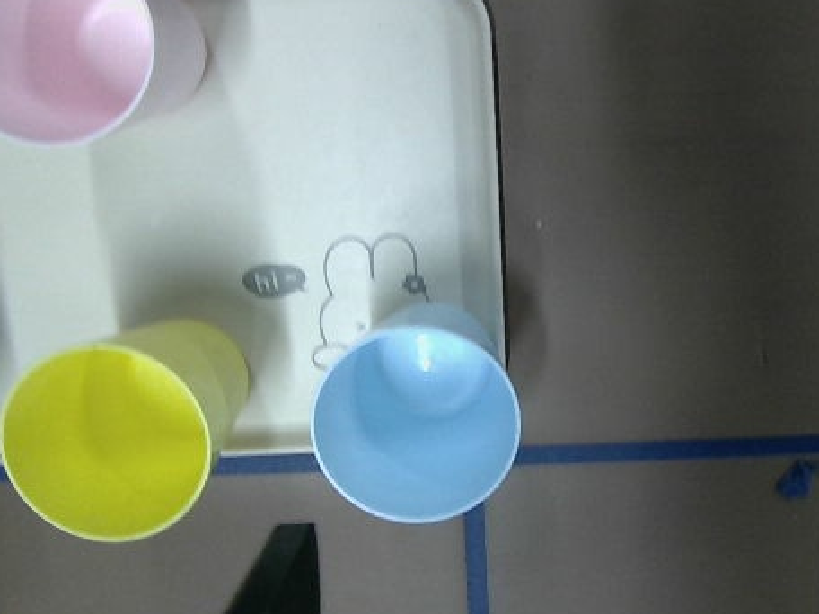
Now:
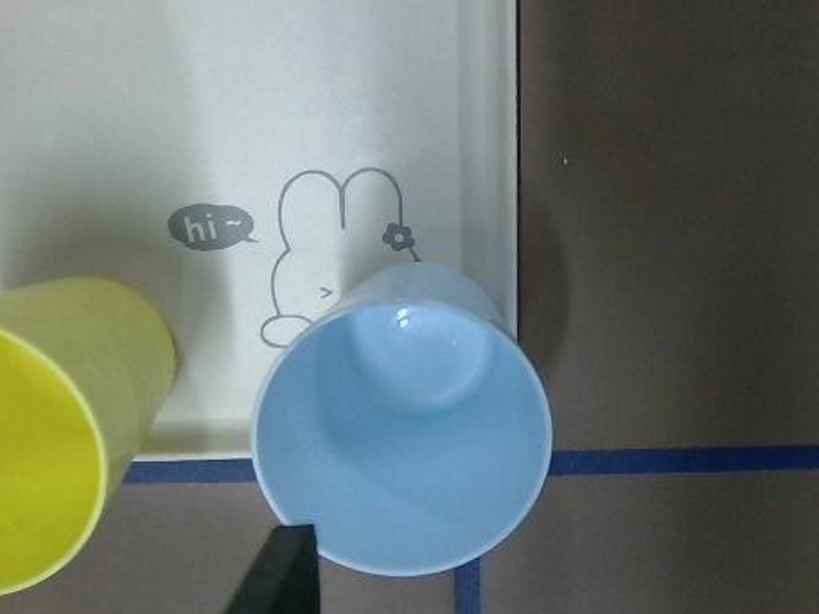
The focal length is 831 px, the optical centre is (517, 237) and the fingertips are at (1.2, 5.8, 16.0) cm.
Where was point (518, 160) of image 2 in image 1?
[501, 225]
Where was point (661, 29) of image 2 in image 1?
[606, 125]
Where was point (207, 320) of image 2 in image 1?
[272, 350]
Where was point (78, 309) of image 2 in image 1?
[184, 341]
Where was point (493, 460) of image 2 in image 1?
[487, 443]
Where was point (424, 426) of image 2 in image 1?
[436, 424]
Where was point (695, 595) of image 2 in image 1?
[658, 559]
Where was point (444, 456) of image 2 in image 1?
[452, 444]
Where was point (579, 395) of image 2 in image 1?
[557, 403]
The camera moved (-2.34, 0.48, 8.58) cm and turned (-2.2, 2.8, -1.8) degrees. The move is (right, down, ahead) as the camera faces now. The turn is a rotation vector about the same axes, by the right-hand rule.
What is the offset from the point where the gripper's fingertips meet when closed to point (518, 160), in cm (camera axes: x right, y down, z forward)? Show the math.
Match in image 1: (501, 225)
Lens distortion: small
Without the rotation = (501, 225) rotated by (2.2, -2.8, 1.8) degrees = (461, 192)
Shift in x = 461 - 518 = -57 px
Pixels from centre = 461 - 517 = -56 px
Depth = (focal length * move right - pixels from centre * move ahead) / shift = (831 * (-2.34) - (-56) * 8.58) / (-57) = (-1944.54 - (-480.48)) / (-57) = -1464.06 / (-57) = 25.7 cm
Right of the camera = (x - centre x) * depth / focal length = (518 - 517) * 25.7 / 831 = 0.0 cm
Down from the camera = (y - centre y) * depth / focal length = (160 - 237) * 25.7 / 831 = -2.4 cm
From the fingertips = (right, down, depth) - fingertips = (0.0, -2.4, 25.7) - (1.2, 5.8, 16.0) = (-1.2, -8.2, 9.7) cm
If I closed now, would that point be between the fingertips? no
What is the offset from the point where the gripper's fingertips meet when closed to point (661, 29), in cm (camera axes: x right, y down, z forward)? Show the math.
Match in image 1: (606, 125)
Lens distortion: small
Without the rotation = (606, 125) rotated by (2.2, -2.8, 1.8) degrees = (569, 95)
Shift in x = 569 - 661 = -92 px
Pixels from centre = 569 - 517 = 52 px
Depth = (focal length * move right - pixels from centre * move ahead) / shift = (831 * (-2.34) - 52 * 8.58) / (-92) = (-1944.54 - 446.16) / (-92) = -2390.7 / (-92) = 26.0 cm
Right of the camera = (x - centre x) * depth / focal length = (661 - 517) * 26.0 / 831 = 4.5 cm
Down from the camera = (y - centre y) * depth / focal length = (29 - 237) * 26.0 / 831 = -6.5 cm
From the fingertips = (right, down, depth) - fingertips = (4.5, -6.5, 26.0) - (1.2, 5.8, 16.0) = (3.3, -12.3, 10.0) cm
If I closed now, would that point be between the fingertips? no
